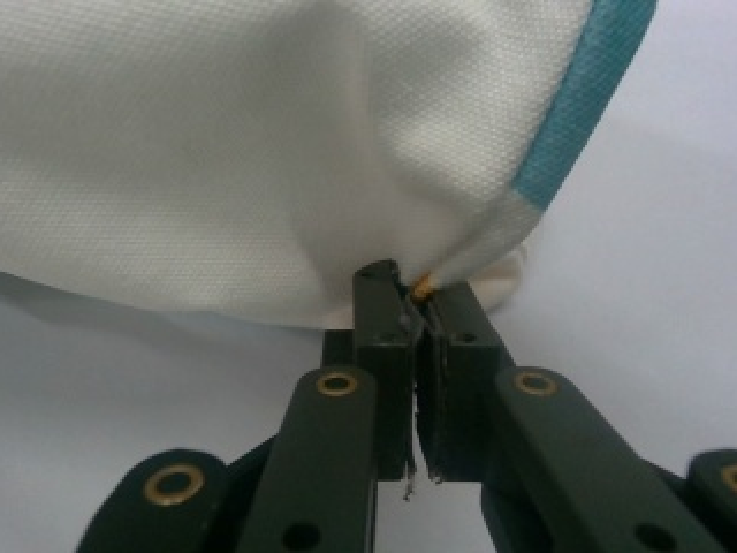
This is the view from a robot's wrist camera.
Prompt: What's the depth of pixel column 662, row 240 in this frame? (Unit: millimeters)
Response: 167 mm

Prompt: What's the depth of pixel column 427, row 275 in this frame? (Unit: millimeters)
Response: 106 mm

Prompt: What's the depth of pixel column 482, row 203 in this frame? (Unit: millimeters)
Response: 90 mm

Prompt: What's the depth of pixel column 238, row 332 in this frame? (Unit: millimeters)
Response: 163 mm

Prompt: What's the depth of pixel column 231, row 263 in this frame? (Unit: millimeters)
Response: 119 mm

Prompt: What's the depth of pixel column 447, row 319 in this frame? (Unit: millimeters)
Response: 87 mm

